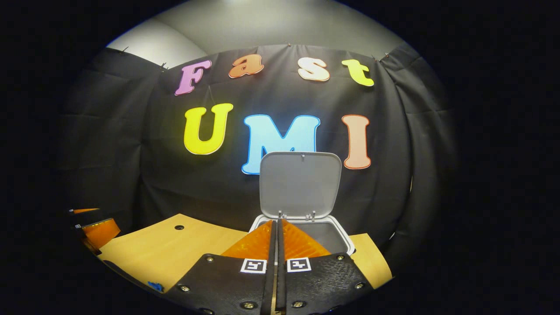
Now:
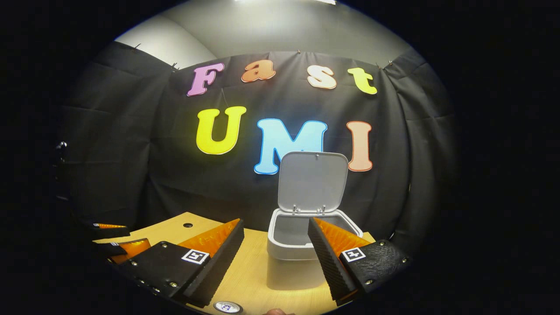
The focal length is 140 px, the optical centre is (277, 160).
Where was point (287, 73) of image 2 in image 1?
[276, 66]
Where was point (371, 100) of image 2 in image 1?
[367, 92]
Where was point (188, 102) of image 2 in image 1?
[176, 102]
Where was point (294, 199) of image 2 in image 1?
[279, 204]
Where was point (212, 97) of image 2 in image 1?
[199, 95]
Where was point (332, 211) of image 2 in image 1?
[323, 217]
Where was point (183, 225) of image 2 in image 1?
[175, 227]
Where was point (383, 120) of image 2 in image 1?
[382, 113]
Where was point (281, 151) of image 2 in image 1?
[270, 149]
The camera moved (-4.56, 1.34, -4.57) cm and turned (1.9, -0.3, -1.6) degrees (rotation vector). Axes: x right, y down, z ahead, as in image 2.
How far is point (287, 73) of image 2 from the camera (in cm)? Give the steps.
Same point in image 1: (276, 66)
Lens distortion: too large to triangulate
Estimated depth ≈ 69.8 cm
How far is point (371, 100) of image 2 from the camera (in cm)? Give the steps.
Same point in image 1: (367, 92)
Lens distortion: too large to triangulate
Estimated depth ≈ 65.0 cm
